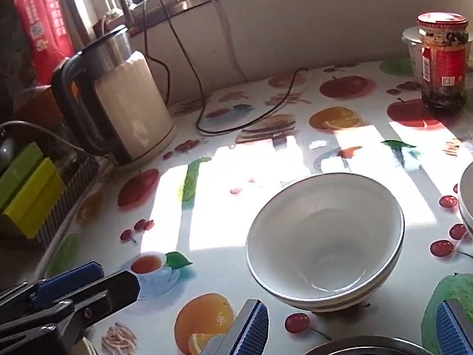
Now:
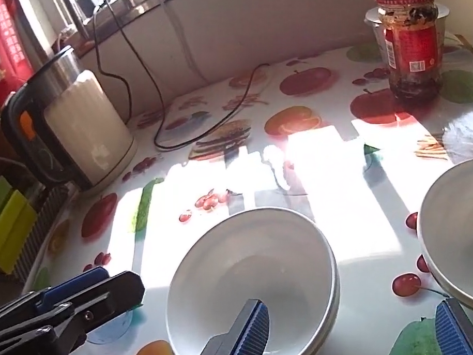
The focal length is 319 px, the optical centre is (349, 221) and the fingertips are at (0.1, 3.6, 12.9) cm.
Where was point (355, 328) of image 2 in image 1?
[400, 280]
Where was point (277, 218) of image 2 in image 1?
[346, 181]
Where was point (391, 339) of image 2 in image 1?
[430, 289]
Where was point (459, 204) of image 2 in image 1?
out of view
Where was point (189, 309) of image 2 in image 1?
[260, 257]
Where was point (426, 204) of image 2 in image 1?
[462, 182]
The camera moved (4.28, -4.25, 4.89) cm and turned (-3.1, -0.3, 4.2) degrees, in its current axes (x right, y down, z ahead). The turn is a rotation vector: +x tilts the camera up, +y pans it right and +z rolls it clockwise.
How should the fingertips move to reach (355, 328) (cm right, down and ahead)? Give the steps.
Same point in image 1: (400, 280)
Lens distortion: small
With the camera's turn undone = (400, 280) rotated by (3.1, 0.3, -4.2) degrees = (405, 258)
Parallax in y = 258 - 328 = -70 px
Pixels from centre = 258 - 221 = 37 px
Depth = (focal length * move down - pixels from centre * move ahead) / parallax = (319 * (-4.25) - 37 * 4.89) / (-70) = (-1355.75 - 180.93) / (-70) = -1536.68 / (-70) = 22.0 cm
Right of the camera: about 0.4 cm
Down from the camera: about 7.6 cm
From the fingertips = (right, down, depth) - fingertips = (0.4, 7.6, 22.0) - (0.1, 3.6, 12.9) = (0.3, 4.0, 9.1) cm
If I closed now, would that point be between the fingertips? no
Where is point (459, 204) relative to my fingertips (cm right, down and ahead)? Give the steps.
Same point in image 1: out of view, so can't triangulate
Depth: about 20.3 cm
Right of the camera: about 7.3 cm
Down from the camera: about -1.2 cm
From the fingertips = (right, down, depth) - fingertips = (7.3, -1.2, 20.3) - (0.1, 3.6, 12.9) = (7.2, -4.8, 7.4) cm
If I closed now, would that point be between the fingertips? no
